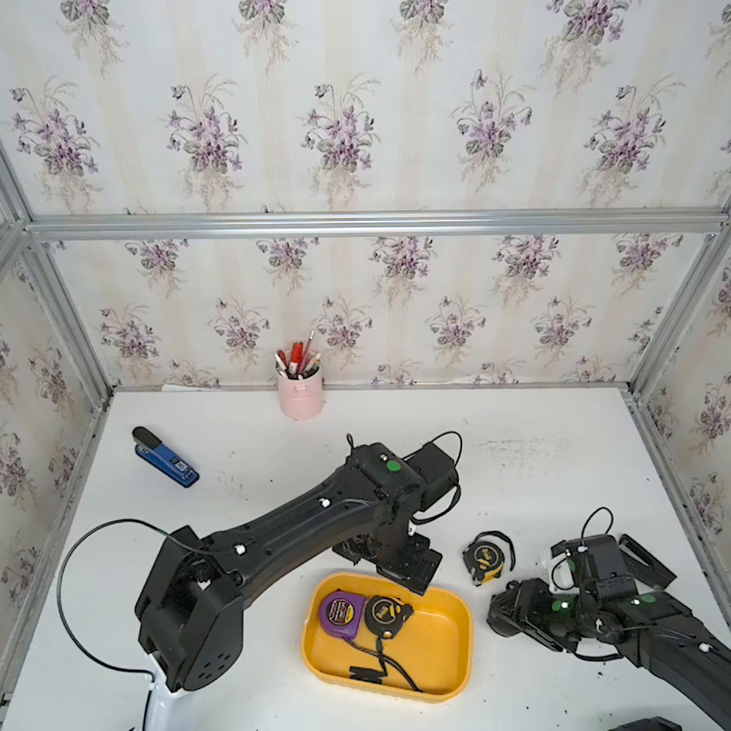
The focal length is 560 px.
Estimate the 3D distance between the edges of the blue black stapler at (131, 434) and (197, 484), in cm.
16.0
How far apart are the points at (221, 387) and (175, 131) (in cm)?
52.9
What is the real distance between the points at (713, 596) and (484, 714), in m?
0.45
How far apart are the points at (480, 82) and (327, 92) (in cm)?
22.7
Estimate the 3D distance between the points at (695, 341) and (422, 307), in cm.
53.6
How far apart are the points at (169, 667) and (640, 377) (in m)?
1.14
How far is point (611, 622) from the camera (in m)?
0.63
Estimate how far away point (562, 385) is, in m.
1.27
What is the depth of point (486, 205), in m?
0.97
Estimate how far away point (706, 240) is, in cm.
100.4
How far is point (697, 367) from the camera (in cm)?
109.2
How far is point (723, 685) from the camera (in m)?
0.51
